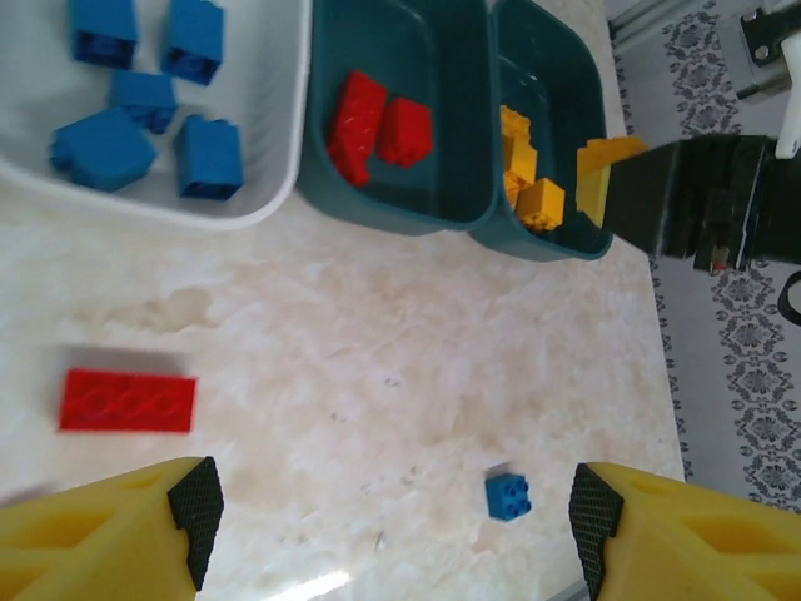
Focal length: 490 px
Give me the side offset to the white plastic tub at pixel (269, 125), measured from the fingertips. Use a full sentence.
In the left-right direction, the white plastic tub at pixel (269, 125) is displaced from the claw by 8.2 cm to the left.
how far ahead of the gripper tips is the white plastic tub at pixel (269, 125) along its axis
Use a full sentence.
The forward distance from the fingertips along the gripper's pointing direction to the white plastic tub at pixel (269, 125) is 26.5 cm.
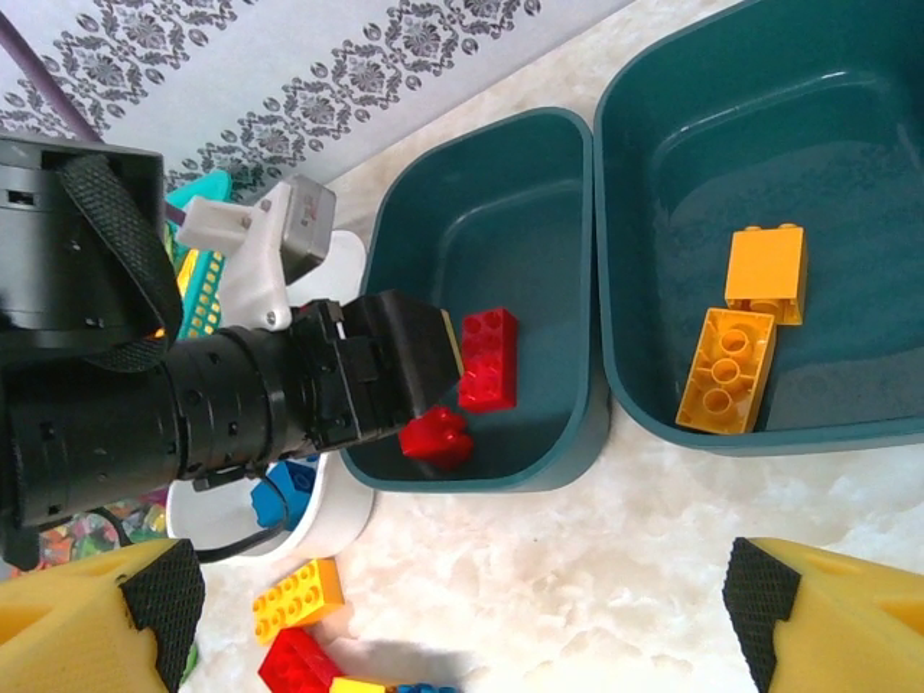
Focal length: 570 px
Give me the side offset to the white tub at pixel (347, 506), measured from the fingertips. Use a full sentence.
In the left-right direction, the white tub at pixel (347, 506) is displaced from the claw by 7.3 cm to the left.
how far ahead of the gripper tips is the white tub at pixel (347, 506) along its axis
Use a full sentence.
The forward distance from the fingertips along the gripper's pointing direction to the white tub at pixel (347, 506) is 21.5 cm.
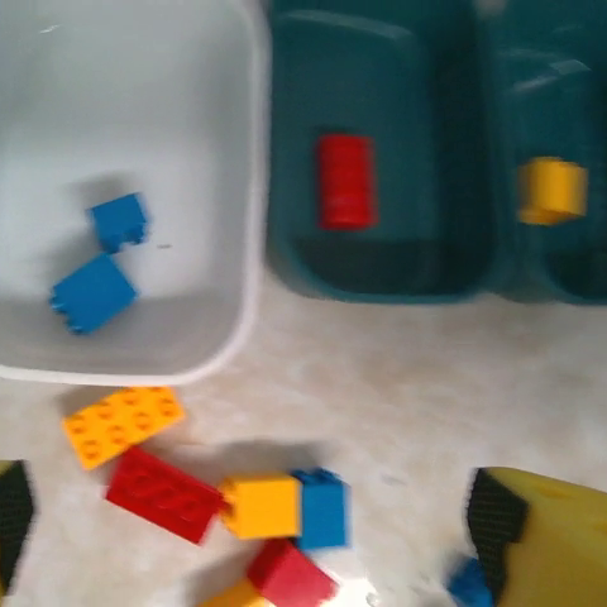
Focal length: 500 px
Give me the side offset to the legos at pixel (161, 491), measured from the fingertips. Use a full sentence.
In the left-right direction, the legos at pixel (161, 491) is displaced from the claw by 5.1 cm to the left.
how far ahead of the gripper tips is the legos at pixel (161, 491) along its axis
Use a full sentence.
The forward distance from the fingertips along the gripper's pointing direction to the legos at pixel (161, 491) is 14.2 cm.
